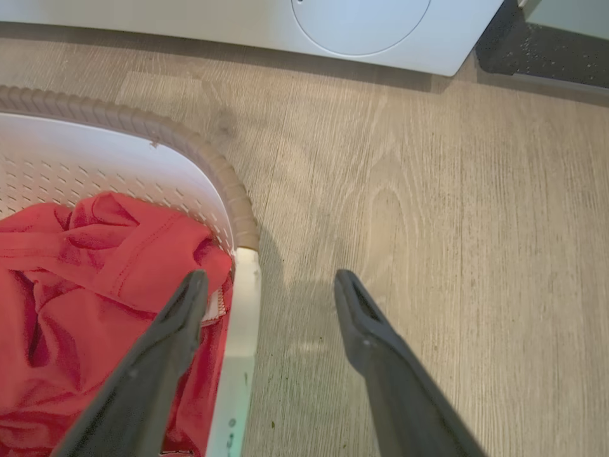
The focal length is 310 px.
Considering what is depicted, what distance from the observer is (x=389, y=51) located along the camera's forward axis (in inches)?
11.81

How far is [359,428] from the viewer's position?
0.249m

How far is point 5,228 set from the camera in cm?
20.1

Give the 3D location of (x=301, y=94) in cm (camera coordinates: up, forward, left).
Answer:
(14.3, 33.7, 0.4)

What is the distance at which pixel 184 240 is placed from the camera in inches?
7.03

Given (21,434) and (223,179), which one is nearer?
(223,179)

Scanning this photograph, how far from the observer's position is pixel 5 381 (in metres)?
0.167

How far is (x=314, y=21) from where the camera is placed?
0.277 m

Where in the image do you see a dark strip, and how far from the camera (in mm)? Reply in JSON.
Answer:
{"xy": [571, 56], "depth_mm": 308}

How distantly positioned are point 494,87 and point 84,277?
1.425ft

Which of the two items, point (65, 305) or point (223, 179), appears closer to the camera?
point (223, 179)

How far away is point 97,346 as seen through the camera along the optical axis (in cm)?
17.8

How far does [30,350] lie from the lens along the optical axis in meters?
0.177

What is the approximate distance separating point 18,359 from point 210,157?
17.8 cm

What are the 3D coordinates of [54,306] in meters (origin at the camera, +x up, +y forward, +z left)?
(-0.050, 0.180, 0.159)

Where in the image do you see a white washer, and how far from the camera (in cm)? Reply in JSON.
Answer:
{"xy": [242, 19], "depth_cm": 27.9}

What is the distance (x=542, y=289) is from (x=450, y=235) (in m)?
0.091

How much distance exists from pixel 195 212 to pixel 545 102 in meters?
0.400

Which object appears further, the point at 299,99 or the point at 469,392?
the point at 299,99
